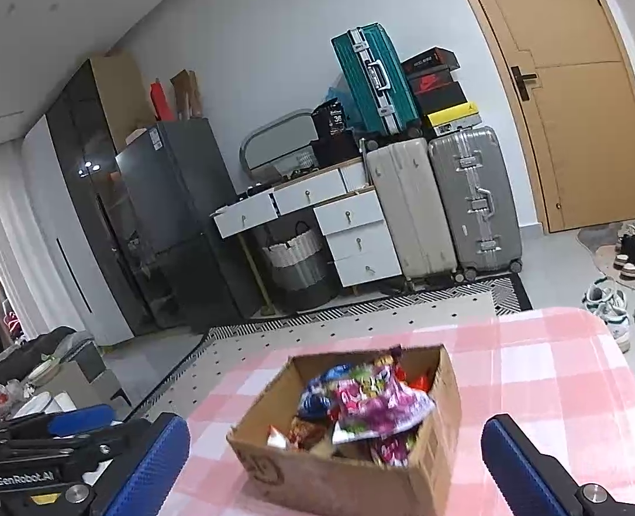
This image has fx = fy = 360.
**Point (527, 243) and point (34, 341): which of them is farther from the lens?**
Point (527, 243), it's more distant.

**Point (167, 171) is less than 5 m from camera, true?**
yes

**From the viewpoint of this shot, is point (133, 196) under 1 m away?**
no

